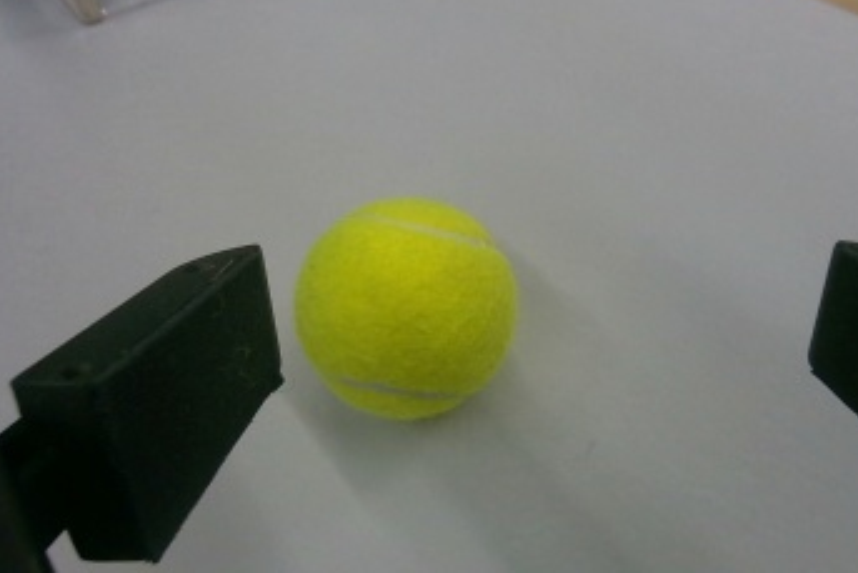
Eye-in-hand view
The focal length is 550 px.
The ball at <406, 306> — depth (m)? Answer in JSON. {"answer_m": 0.136}
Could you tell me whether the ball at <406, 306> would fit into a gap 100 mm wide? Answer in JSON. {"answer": true}
